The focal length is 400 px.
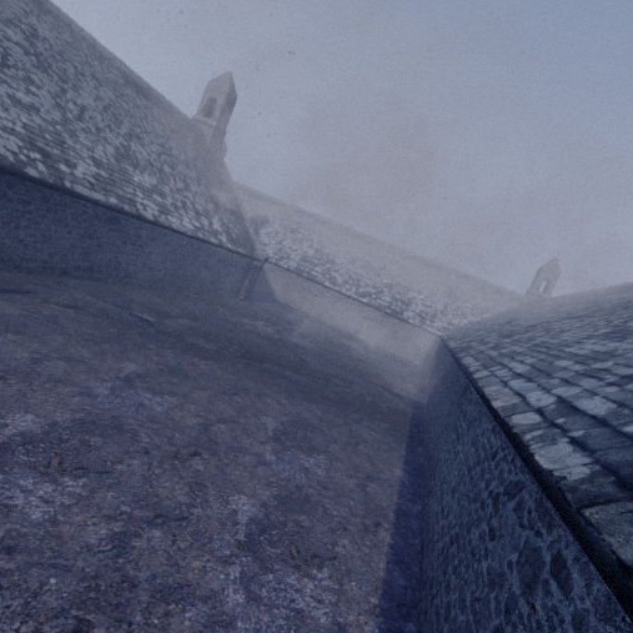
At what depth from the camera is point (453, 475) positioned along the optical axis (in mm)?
6605

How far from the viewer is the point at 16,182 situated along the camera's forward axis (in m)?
11.3

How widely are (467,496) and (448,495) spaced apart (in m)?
1.12

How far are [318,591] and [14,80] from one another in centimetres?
1578

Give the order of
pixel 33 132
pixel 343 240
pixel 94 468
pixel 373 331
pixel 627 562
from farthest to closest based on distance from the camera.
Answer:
pixel 343 240 → pixel 373 331 → pixel 33 132 → pixel 94 468 → pixel 627 562

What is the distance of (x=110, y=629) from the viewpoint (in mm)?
3492

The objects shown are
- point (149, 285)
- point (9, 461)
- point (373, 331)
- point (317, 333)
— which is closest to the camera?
point (9, 461)

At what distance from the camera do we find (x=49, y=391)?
676 cm

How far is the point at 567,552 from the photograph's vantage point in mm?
2561

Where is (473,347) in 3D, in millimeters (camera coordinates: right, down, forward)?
(5392, 1075, 13476)

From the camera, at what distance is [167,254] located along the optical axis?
1823 centimetres

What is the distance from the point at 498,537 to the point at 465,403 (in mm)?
5029

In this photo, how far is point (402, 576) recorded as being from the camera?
5743 millimetres

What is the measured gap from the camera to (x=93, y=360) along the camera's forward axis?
858 cm

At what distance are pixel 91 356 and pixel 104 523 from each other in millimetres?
5051

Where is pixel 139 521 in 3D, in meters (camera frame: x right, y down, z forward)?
(-2.12, 2.46, 4.81)

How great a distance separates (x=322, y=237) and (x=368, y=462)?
3178 cm

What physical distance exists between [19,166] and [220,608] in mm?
12239

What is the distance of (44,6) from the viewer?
15748 mm

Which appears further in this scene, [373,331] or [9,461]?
[373,331]

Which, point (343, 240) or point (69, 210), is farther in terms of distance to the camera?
point (343, 240)

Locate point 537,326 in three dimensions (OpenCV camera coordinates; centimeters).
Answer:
(762, 35, 1352)

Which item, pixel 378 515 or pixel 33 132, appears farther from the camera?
pixel 33 132
